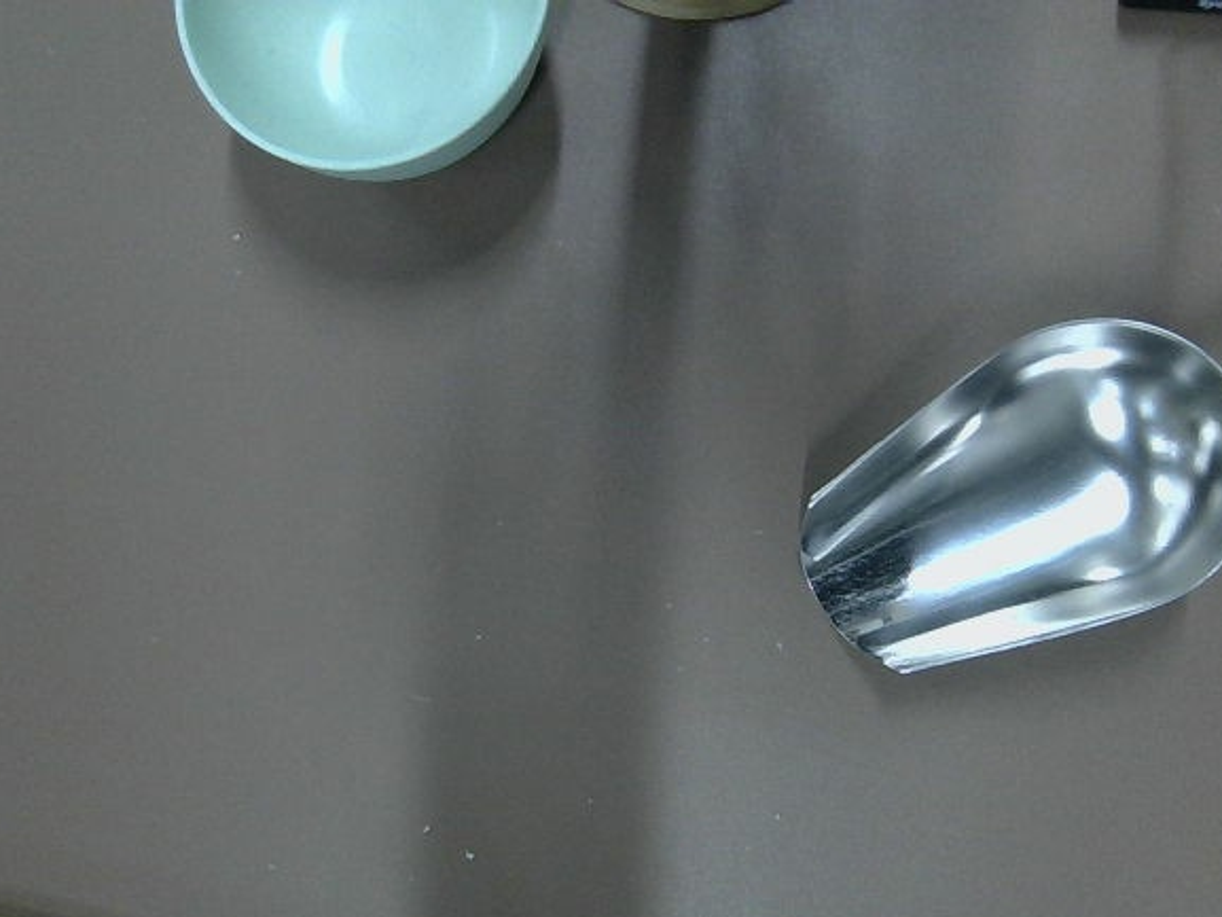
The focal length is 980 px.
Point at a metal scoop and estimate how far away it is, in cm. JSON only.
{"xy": [1079, 481], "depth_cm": 33.5}
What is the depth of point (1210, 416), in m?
0.32
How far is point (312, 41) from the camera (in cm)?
38.5
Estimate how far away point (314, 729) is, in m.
0.39
